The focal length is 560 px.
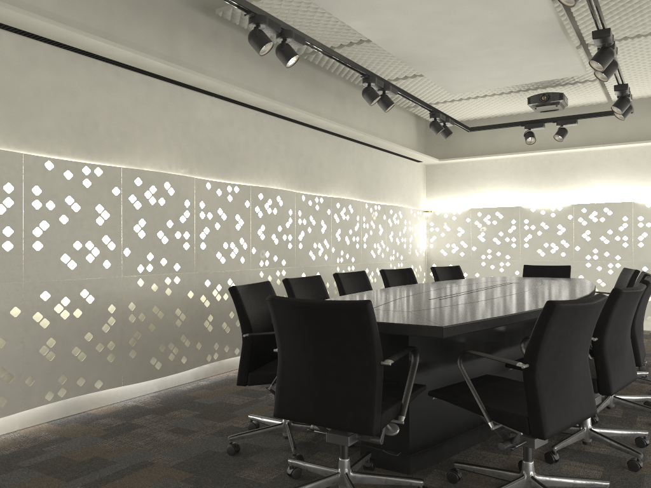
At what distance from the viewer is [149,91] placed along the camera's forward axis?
11.8 feet

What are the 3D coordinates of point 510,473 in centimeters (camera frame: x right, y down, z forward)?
(68, 85, 208)

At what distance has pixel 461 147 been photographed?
7.28 meters

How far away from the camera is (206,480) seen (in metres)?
2.25

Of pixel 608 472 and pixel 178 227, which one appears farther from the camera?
pixel 178 227

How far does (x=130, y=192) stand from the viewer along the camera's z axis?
3397 millimetres

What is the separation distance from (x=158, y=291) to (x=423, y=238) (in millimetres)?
4373

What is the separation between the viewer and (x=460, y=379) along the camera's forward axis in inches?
100

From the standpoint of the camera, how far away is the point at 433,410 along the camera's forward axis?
240 centimetres

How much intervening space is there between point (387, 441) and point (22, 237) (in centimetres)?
204

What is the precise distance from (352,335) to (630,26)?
11.6 ft

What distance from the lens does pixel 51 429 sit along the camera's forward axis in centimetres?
288

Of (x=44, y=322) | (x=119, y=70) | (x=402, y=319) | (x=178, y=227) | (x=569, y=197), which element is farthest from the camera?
(x=569, y=197)

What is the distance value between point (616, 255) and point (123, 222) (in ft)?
17.3

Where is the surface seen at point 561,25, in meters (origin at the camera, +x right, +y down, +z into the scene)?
(1.33, -1.23, 3.18)

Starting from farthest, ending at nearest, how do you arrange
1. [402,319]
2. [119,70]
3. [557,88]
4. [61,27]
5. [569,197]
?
[569,197] > [557,88] > [119,70] > [61,27] > [402,319]

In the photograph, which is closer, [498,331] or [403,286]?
[498,331]

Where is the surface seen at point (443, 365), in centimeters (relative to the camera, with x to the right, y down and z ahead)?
(51, 53, 245)

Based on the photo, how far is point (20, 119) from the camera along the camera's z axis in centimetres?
290

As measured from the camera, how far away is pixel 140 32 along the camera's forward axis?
355 centimetres

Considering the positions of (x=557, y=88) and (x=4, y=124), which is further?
(x=557, y=88)

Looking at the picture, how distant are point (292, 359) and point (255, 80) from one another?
307 centimetres

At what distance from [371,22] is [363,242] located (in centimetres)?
309
